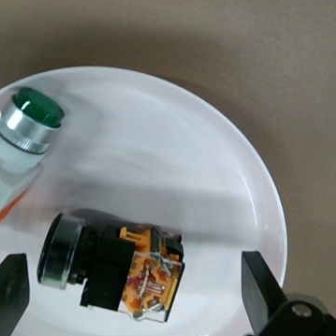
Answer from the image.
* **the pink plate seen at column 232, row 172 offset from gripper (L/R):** right 4.8 centimeters
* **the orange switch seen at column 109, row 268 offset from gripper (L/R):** left 1.2 centimeters
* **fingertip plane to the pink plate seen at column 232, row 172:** 2.3 centimeters
